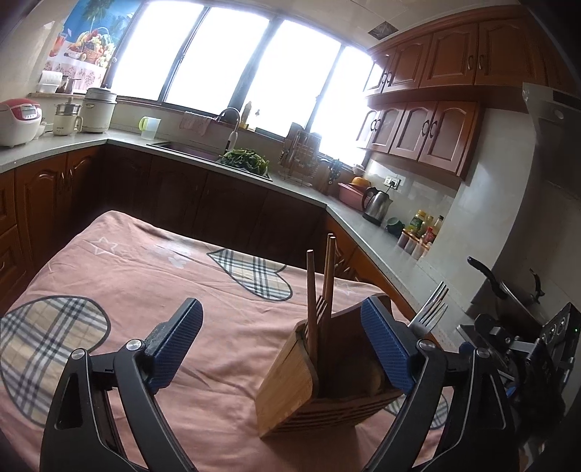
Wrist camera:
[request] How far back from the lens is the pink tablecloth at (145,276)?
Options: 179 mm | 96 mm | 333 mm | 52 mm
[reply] 333 mm
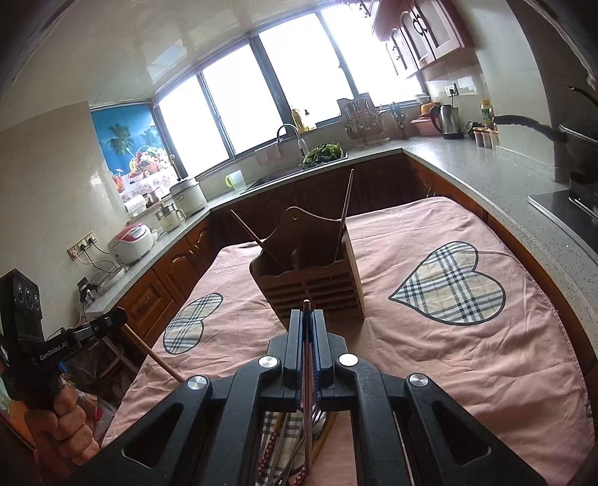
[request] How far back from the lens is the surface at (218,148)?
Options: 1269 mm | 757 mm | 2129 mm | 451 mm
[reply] 2129 mm
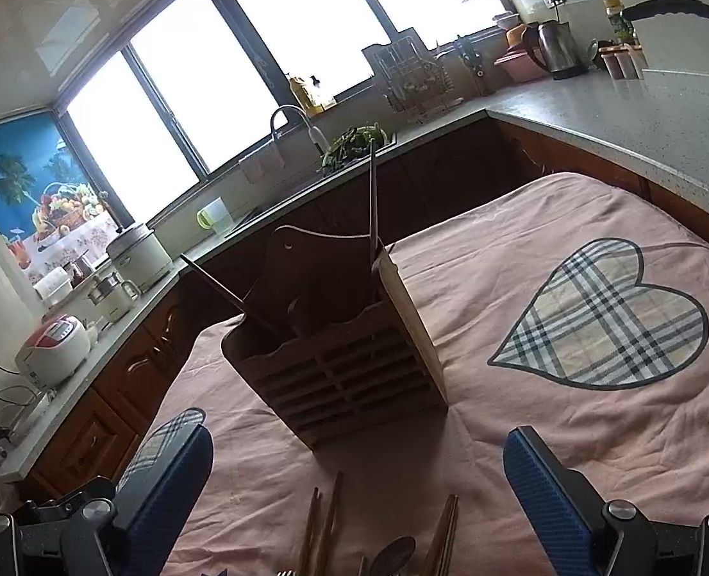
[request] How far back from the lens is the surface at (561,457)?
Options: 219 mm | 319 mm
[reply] 219 mm
